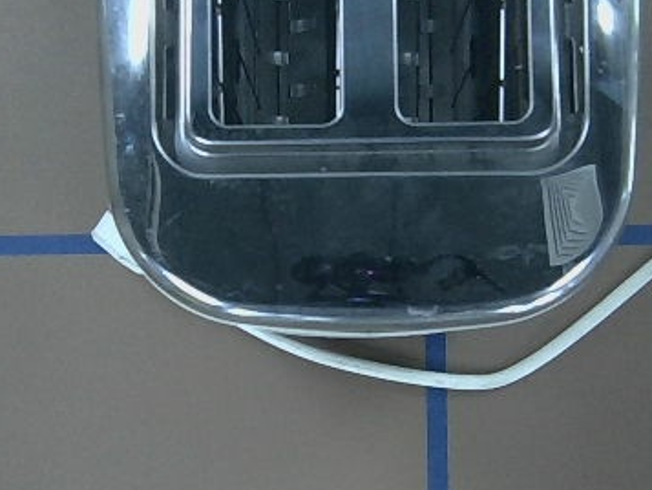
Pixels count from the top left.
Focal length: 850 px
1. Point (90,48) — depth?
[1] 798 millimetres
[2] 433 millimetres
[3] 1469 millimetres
2
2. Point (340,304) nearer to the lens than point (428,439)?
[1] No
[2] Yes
2
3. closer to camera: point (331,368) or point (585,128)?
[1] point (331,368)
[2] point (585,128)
2
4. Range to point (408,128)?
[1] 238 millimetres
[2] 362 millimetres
1
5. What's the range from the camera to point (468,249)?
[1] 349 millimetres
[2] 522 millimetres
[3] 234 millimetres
3
